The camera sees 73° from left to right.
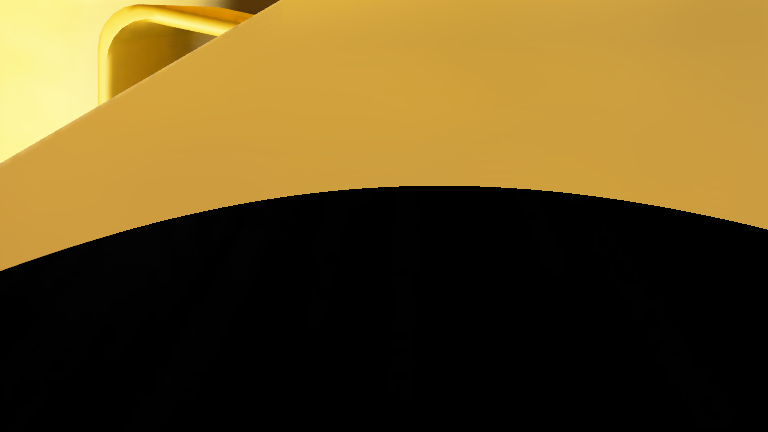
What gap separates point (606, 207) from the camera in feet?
0.112

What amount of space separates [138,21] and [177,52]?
3.3cm

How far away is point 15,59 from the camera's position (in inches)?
5.89

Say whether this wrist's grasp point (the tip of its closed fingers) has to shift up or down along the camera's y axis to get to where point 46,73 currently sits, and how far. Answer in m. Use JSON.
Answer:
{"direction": "up", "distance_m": 0.025}

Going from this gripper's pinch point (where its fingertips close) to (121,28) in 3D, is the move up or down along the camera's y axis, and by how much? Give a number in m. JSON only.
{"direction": "up", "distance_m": 0.019}

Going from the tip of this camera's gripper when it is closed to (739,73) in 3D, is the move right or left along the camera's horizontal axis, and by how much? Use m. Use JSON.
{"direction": "right", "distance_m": 0.017}

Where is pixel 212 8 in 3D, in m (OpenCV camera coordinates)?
(-0.041, -0.049, 0.123)

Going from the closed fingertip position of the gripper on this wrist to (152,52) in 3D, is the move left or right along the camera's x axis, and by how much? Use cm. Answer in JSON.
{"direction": "left", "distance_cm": 5.6}

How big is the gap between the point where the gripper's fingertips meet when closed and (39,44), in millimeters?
108

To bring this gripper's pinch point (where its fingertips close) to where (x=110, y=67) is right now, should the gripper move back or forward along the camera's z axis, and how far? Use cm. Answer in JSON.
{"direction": "back", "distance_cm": 3.5}

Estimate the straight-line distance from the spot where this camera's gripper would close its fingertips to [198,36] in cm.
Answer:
6.1

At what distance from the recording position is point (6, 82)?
15.3cm

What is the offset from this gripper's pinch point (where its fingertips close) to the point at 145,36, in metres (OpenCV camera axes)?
(-0.055, -0.022, -0.025)

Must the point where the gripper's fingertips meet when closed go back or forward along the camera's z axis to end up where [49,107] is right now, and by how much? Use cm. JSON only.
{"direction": "forward", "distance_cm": 2.1}

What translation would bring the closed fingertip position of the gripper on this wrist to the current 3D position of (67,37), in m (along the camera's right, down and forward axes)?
(-0.094, -0.034, 0.011)

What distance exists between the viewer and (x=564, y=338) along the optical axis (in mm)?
24

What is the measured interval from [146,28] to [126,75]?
11 millimetres

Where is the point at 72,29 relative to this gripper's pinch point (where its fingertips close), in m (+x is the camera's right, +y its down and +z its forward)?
(-0.092, -0.036, 0.010)

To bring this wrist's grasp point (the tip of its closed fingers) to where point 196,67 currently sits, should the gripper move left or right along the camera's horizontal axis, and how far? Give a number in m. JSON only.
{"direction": "left", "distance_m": 0.019}

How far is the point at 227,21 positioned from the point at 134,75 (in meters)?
0.028
